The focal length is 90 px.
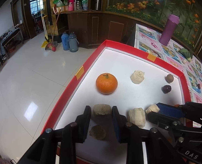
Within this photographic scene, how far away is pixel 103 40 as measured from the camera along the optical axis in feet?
4.78

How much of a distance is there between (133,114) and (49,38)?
7.379 feet

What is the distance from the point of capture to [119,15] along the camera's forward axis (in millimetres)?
968

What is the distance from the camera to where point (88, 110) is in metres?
0.10

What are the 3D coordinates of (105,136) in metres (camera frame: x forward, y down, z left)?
(0.096, 0.071, -0.005)

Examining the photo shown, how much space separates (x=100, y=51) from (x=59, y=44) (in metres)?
1.89

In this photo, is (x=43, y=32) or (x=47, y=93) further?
(x=43, y=32)

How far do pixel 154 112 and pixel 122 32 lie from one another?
1404mm

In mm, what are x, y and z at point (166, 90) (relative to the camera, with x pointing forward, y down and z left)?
(145, 16, -141)

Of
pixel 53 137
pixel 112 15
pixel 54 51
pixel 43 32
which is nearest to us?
pixel 53 137

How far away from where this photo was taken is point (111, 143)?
98 mm

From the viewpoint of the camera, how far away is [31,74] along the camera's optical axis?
1107 millimetres

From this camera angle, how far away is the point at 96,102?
0.14m

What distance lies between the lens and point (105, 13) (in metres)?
1.02

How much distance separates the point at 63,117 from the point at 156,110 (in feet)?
0.48

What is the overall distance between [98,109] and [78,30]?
1.54m

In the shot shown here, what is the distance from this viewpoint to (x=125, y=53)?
22.1 cm

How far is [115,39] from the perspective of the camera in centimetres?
135.0

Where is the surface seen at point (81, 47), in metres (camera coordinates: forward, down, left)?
(1.531, -0.672, 0.366)

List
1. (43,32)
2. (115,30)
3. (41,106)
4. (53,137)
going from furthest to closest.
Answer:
(43,32) → (115,30) → (41,106) → (53,137)

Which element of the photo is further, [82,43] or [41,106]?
[82,43]

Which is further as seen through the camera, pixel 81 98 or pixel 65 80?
pixel 65 80

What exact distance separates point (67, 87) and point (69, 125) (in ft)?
0.20
